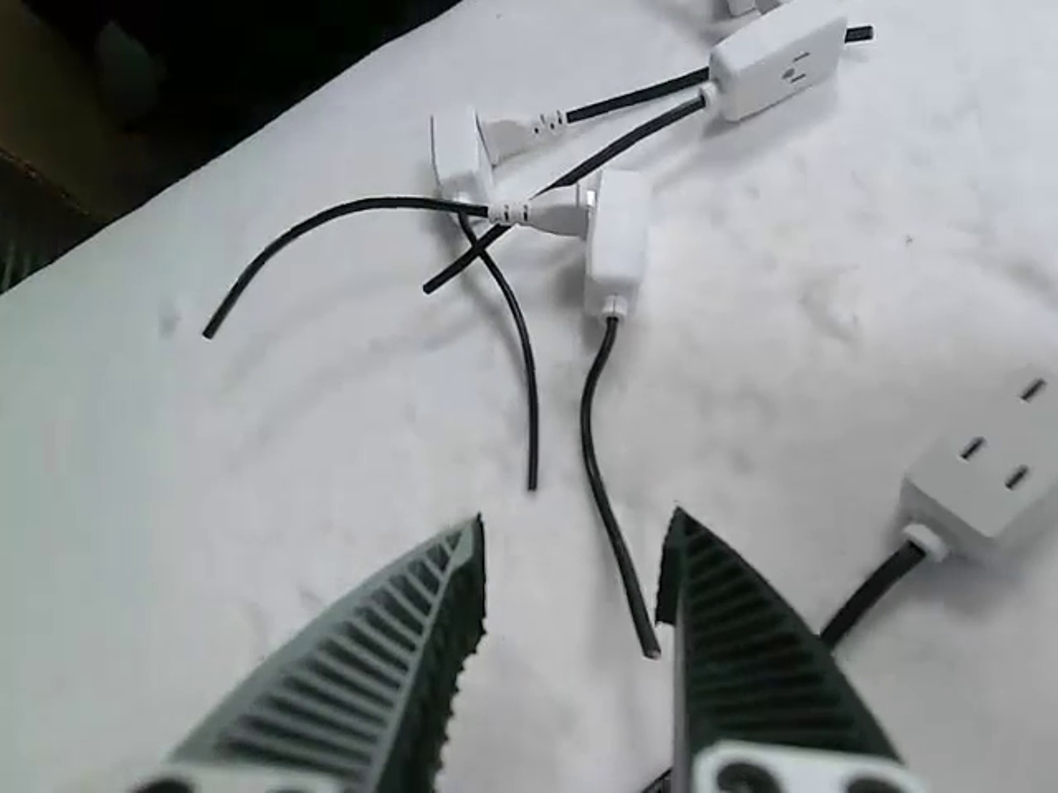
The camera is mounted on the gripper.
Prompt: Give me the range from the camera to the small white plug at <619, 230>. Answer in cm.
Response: 23.6 cm

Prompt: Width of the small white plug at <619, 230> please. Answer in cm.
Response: 1.8 cm

